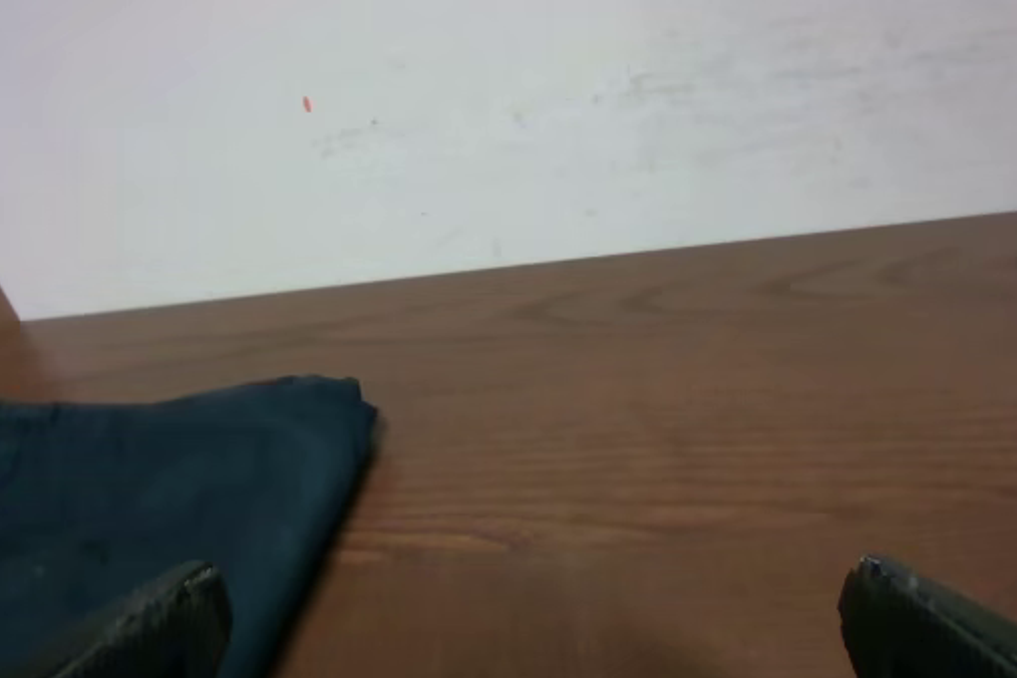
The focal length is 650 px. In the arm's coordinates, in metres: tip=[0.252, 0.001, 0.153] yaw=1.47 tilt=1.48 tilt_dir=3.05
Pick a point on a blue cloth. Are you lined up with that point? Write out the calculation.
Blue cloth: at (89, 494)
Spot straight below the gripper: below the image
Offset right in the image ~ -0.252 m
Offset up in the image ~ 0.194 m
Image right, in the arm's axes = (cos(yaw), sin(yaw)) = (cos(1.47), sin(1.47)) = (0.101, 0.995)
Image up, in the arm's axes = (-sin(yaw), cos(yaw)) = (-0.995, 0.101)
Move = offset right * image right + offset up * image up = -0.252 * (0.101, 0.995) + 0.194 * (-0.995, 0.101) = (-0.218, -0.231) m
Target = tip + move = (0.252, 0.001) + (-0.218, -0.231) = (0.034, -0.230) m
Length of the move = sqrt((-0.218)**2 + (-0.231)**2) = 0.318 m
Lined up (within 0.02 m)? 0.318 >= 0.02, so no
